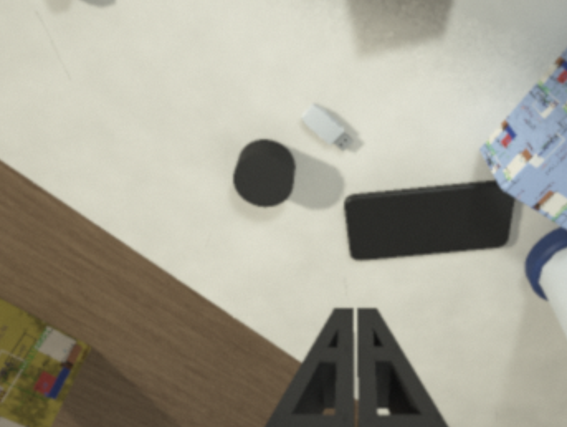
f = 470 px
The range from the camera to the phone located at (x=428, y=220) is 404 millimeters.
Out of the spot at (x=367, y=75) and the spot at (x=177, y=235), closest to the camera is the spot at (x=367, y=75).
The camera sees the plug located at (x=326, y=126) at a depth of 364 millimeters.
